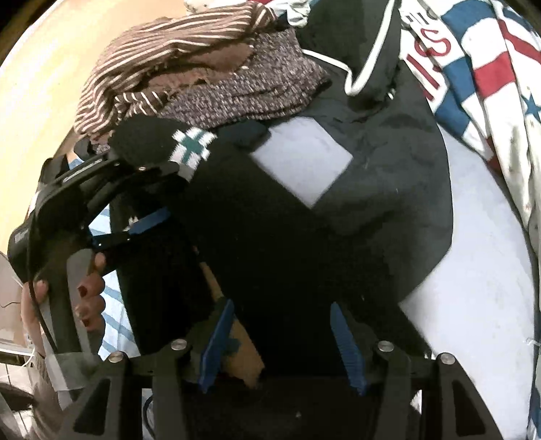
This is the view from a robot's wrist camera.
### Estimate how far from the lens pixel column 431, row 185 is.
A: 346 mm B: 172 mm C: 85 mm
B

### From the camera's viewpoint, is pixel column 441, row 274 closer in than pixel column 149, row 319?
A: Yes B: No
A

### Tell me the distance from the camera to pixel column 324, row 291.
A: 54 mm B: 160 mm C: 112 mm D: 78 mm
B

### How far off is pixel column 436, row 281 from whoever took this picture?
A: 84 mm B: 47 mm C: 272 mm D: 151 mm
D

### So how far away from us is pixel column 229, row 262 in this picture?
A: 182 mm B: 94 mm C: 352 mm D: 48 mm
A

### Tell me if pixel column 309, row 232 is nearer to the camera than 100 mm.
A: No B: Yes
A

